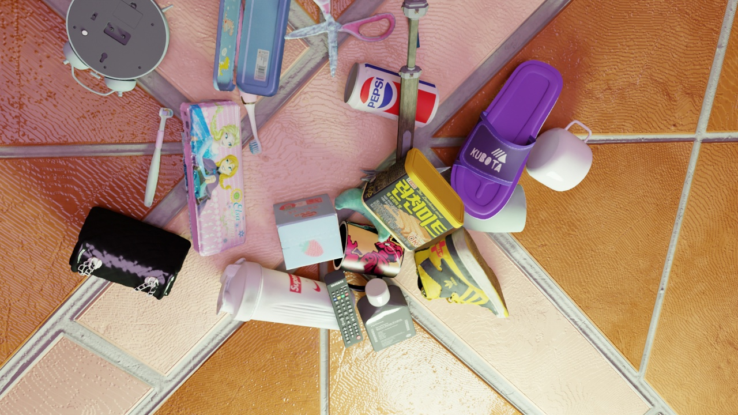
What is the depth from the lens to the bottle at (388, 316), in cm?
90.3
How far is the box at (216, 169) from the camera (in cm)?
80.3
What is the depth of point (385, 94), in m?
0.767
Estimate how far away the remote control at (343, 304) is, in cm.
86.3
